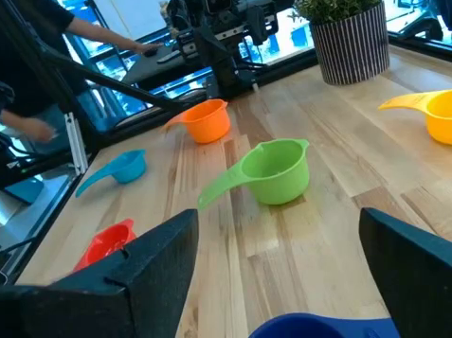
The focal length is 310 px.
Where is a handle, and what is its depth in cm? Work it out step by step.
Location: (231, 178)
Edge pixels: (198, 198), (242, 173)
Size in the image = √((242 - 198)² + (198 - 173)²) = 51 px
Real size ≈ 6.3 cm
Depth = focal length · real size / size in the image = 310 · 6.3 / 51 = 38.3 cm
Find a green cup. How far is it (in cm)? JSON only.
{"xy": [281, 185], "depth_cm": 33.5}
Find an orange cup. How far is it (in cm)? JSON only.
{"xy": [206, 120], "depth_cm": 53.0}
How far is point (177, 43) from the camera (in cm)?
51.1
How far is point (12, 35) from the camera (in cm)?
60.9
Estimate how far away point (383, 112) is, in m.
0.452
